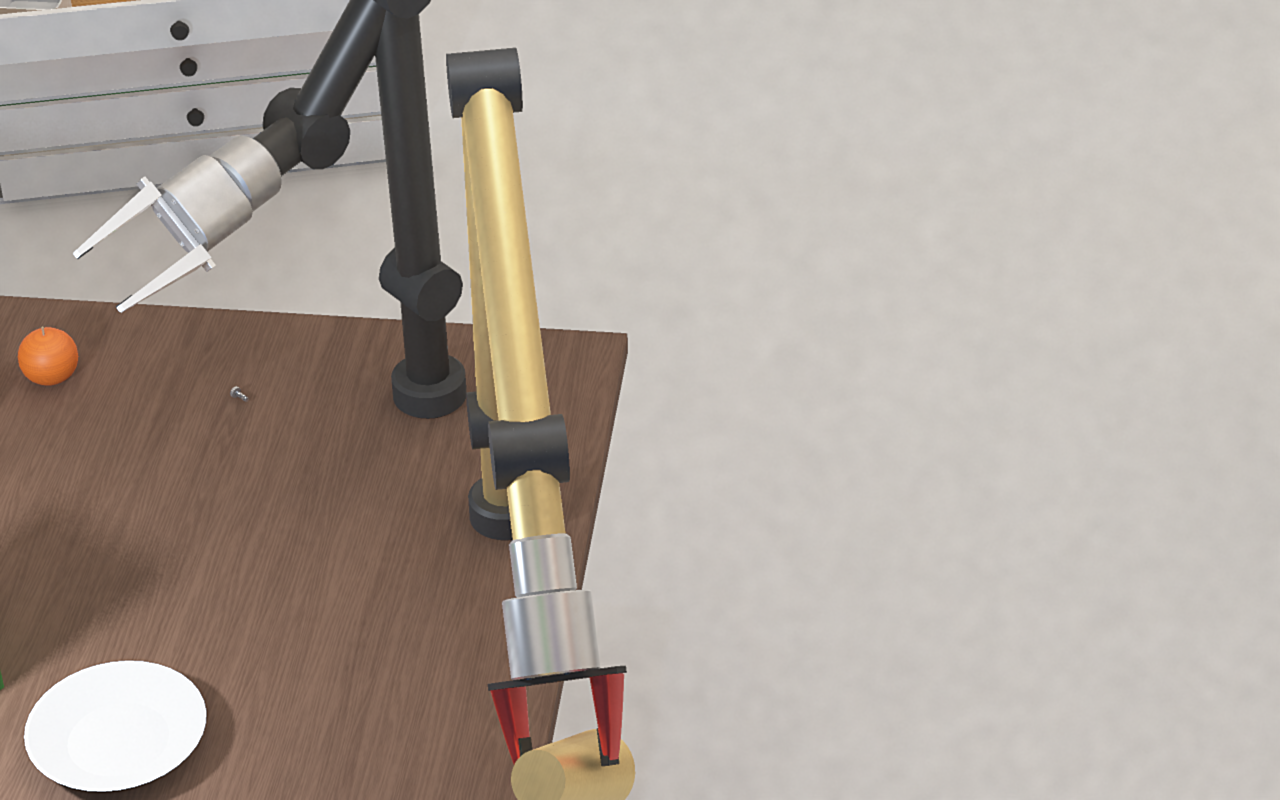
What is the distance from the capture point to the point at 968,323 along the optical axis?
3.965 meters

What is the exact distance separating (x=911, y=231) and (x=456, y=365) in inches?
58.48

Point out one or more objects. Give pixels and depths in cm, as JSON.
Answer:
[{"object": "cup", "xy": [572, 771], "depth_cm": 209.0}]

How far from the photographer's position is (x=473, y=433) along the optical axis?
2.569 metres

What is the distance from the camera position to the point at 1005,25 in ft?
15.160

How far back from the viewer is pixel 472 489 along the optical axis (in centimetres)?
266.0

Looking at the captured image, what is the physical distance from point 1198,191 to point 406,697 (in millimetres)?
2142

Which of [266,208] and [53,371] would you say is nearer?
[53,371]

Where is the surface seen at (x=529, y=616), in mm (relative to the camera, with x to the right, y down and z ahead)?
(-87, 171, 2120)

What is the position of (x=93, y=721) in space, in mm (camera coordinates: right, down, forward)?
(-502, 295, 2461)

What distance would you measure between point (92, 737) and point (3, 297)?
711 millimetres

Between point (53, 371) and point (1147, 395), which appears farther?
point (1147, 395)

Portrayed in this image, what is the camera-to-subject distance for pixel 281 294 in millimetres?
4044

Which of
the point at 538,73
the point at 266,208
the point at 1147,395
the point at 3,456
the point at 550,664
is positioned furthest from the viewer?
the point at 538,73

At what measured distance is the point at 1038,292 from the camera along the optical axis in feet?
13.196

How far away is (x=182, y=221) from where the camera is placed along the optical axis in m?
2.499

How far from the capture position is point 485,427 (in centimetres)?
256.8

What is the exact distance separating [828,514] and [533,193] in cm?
88.4
